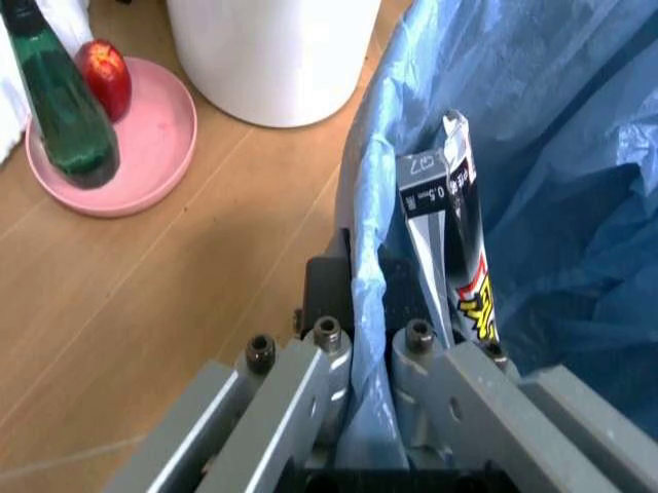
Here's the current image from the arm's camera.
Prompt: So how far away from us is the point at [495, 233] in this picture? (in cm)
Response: 23.6 centimeters

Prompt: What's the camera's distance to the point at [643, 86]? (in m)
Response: 0.161 meters

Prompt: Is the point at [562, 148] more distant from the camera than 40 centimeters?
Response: No

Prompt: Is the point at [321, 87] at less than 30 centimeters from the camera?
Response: No

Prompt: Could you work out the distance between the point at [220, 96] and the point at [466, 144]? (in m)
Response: 0.460 meters

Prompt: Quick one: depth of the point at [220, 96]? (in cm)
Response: 52.6 centimeters

